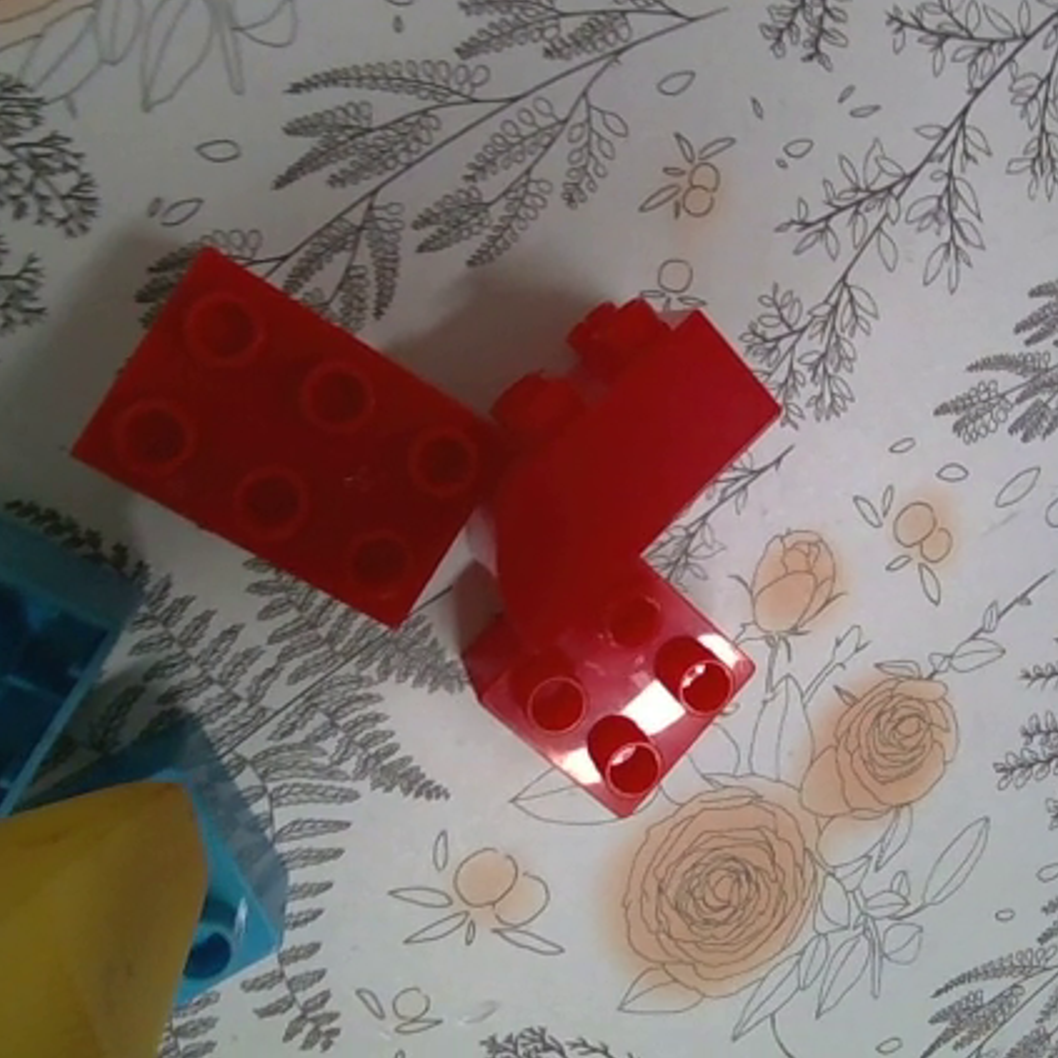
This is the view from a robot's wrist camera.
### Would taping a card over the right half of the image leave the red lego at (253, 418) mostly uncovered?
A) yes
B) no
A

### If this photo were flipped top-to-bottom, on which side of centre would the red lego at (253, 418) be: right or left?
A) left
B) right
A

